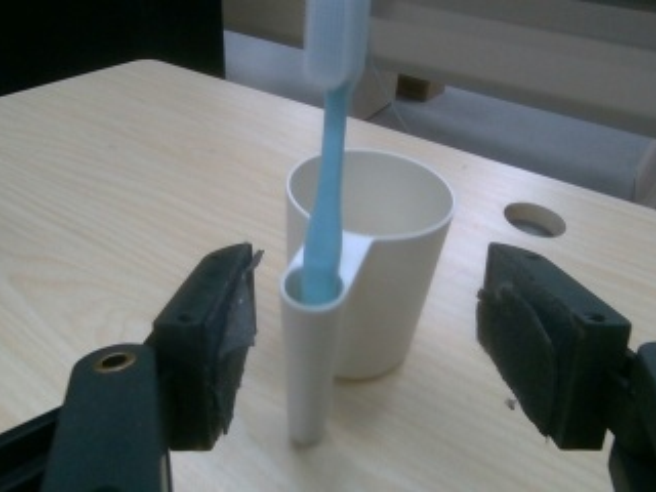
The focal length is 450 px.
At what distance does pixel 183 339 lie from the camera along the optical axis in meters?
0.068

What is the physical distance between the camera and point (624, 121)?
129.4 centimetres

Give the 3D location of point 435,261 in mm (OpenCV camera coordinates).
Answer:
(47, 7, 193)

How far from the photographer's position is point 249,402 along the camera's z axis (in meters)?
0.219

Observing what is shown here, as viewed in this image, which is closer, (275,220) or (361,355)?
(361,355)

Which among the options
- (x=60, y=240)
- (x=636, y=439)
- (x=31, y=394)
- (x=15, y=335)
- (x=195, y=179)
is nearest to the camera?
(x=636, y=439)

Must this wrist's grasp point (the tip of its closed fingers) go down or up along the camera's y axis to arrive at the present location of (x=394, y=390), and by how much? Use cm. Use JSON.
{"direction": "down", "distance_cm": 6.8}

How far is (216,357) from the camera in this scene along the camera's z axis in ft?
0.237

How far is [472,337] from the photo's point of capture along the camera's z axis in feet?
0.853

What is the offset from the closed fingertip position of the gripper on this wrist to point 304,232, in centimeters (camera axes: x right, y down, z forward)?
(-1.9, -1.2, 6.5)

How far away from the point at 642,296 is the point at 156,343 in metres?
0.331

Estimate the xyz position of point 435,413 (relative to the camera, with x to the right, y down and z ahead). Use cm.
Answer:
(5.3, 8.3, 22.0)

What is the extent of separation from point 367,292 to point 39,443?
0.136 metres

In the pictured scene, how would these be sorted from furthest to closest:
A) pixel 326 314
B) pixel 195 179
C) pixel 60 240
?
pixel 195 179, pixel 60 240, pixel 326 314

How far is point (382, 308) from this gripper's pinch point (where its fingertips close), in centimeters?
8.6

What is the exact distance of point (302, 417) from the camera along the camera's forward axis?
0.185 m

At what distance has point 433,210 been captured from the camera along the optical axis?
0.213m

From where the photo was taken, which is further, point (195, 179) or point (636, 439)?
point (195, 179)

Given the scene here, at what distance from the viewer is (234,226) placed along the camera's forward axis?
32.8 centimetres

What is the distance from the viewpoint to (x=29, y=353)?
0.763 ft

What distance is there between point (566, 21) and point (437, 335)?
52.16 inches

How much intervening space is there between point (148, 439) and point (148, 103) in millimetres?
506

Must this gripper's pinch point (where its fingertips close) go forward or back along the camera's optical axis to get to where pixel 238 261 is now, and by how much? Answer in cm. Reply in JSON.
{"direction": "back", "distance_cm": 2.4}

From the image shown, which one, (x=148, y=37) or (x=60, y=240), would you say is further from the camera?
(x=148, y=37)

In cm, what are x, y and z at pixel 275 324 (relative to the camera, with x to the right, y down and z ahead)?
(-3.0, 4.6, 25.8)

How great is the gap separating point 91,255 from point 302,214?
7.45 inches

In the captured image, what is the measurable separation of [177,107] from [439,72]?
120.1 centimetres
